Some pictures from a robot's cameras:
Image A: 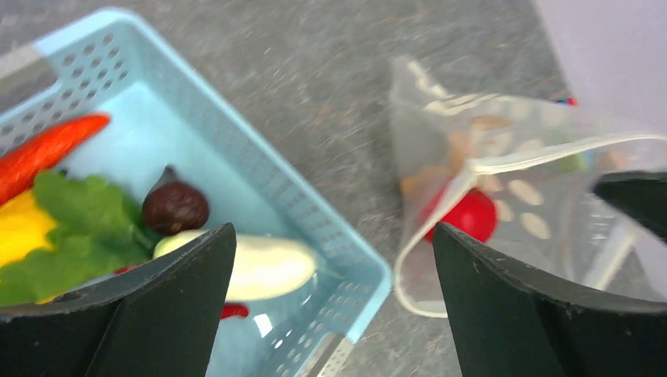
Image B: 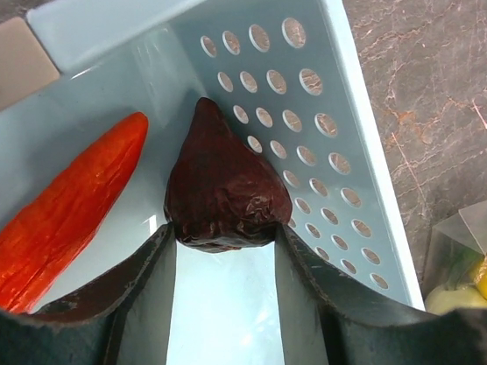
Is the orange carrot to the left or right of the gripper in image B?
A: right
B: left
B
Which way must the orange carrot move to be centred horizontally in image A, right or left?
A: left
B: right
B
